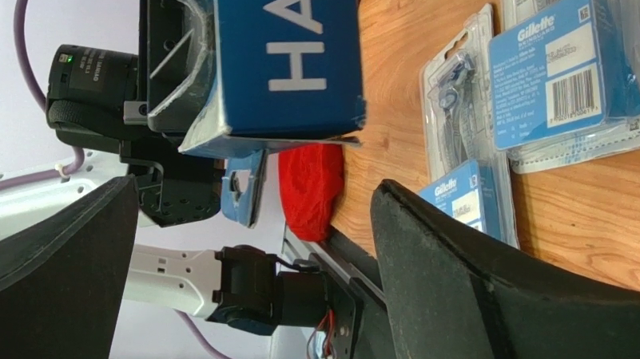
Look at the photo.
The left-right offset of the dark-blue card razor pack located at (574, 50) with respect to the end effector is 15.6 cm right.
From the fingertips, the distance to the barcode located at (574, 88) comes to 18.6 cm.
Moving straight along its axis, the tool tip reaches the level of the dark-blue card razor pack located at (574, 50) after 10.4 cm.
